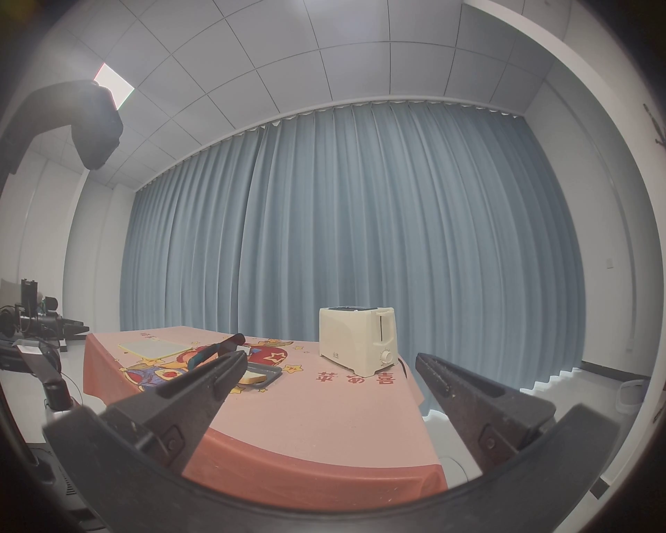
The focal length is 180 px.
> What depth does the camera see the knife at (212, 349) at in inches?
15.7 inches
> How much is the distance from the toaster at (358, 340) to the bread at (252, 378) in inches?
10.0 inches
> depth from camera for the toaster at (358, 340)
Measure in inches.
16.3 inches
